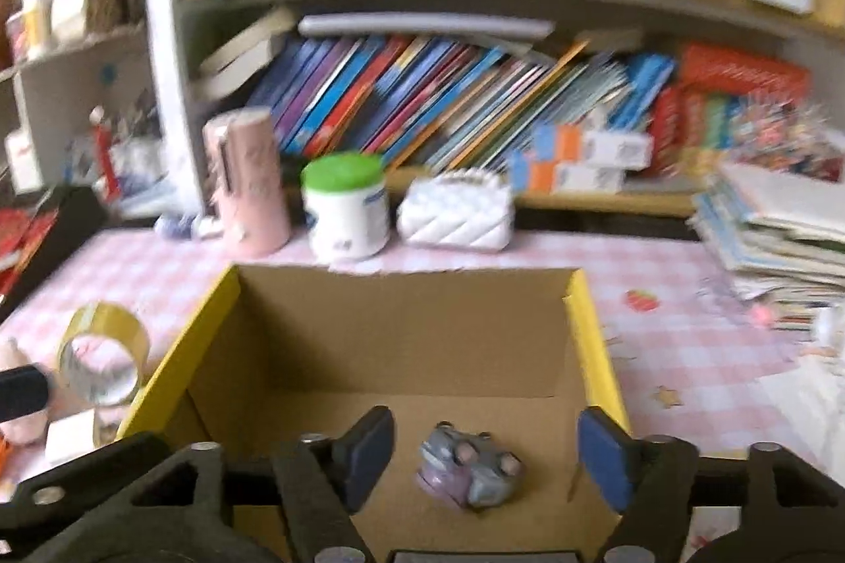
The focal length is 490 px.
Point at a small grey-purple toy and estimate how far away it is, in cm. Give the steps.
Location: (466, 469)
Edges: (420, 447), (515, 488)
Size in pixels = √((515 - 420)² + (488 - 447)²) = 103 px
Real size ≈ 6.1 cm
Depth = focal length · real size / size in pixels = 490 · 6.1 / 103 = 29.0 cm
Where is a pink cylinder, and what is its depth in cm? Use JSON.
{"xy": [239, 139], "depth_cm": 46.9}
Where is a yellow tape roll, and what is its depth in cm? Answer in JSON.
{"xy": [107, 321], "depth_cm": 31.5}
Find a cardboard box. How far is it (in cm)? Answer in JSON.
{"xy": [283, 353], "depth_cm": 35.2}
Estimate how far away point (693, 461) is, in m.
0.084
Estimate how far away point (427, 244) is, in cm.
56.2
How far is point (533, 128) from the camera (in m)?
0.629
